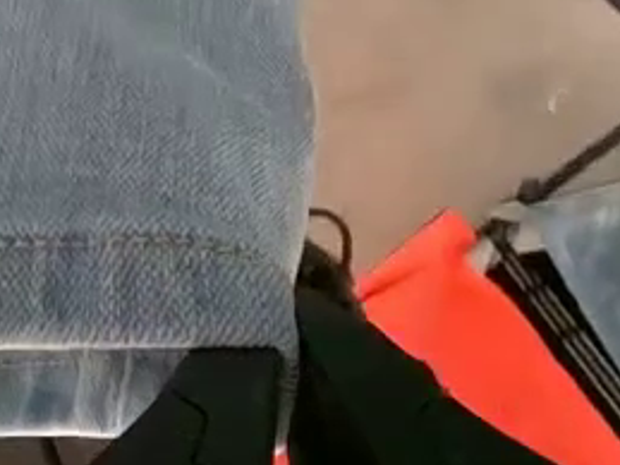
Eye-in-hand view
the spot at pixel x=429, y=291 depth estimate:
2318 millimetres
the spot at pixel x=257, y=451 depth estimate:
64 millimetres
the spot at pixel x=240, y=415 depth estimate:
69 millimetres
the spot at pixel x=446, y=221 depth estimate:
2307 millimetres
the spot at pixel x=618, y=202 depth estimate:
2543 millimetres
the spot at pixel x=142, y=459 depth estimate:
60 millimetres
